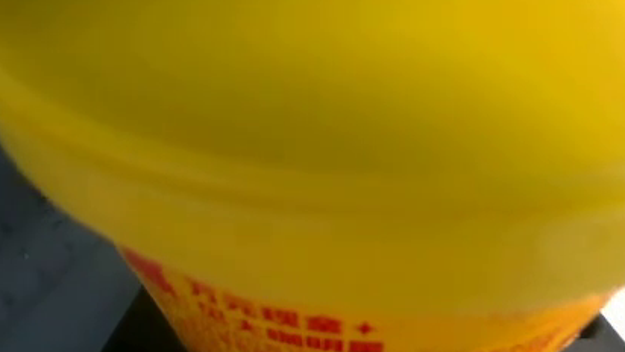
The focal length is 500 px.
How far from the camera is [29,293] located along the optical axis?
322 mm

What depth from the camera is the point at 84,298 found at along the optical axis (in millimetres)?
322

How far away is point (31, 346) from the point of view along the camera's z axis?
29.8 cm

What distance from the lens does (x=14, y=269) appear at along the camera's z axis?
308 mm

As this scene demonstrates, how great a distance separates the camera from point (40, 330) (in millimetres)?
306

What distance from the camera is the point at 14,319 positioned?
12.21 inches

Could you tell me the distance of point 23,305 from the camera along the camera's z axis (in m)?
0.317

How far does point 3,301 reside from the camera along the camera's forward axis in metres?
0.310

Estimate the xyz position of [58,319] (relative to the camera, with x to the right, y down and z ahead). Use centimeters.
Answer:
(-16.3, 9.2, 31.1)

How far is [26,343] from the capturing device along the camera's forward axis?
0.983 ft
